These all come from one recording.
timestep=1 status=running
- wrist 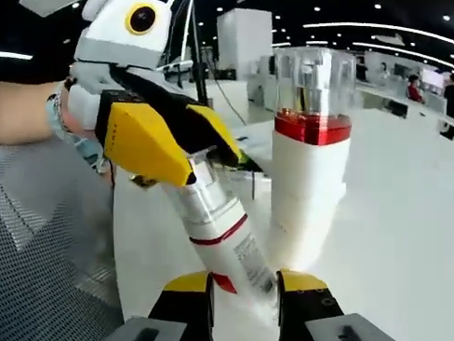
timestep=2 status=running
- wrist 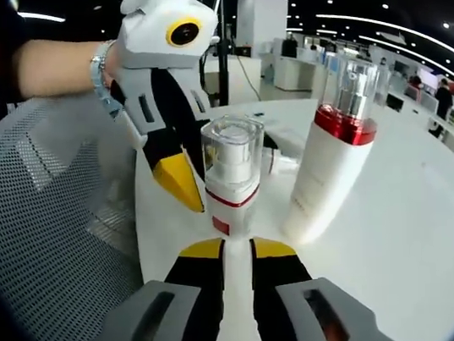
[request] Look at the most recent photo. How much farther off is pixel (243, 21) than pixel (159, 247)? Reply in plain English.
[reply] Close to 301.4 cm.
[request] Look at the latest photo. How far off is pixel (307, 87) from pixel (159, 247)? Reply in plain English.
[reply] Around 390.0 cm, point to point.
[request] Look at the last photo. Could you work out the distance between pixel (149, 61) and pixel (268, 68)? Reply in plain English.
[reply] Roughly 420.5 cm.
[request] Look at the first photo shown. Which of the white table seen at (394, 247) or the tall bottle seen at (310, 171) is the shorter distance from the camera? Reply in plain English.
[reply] It looks like the tall bottle is nearer.
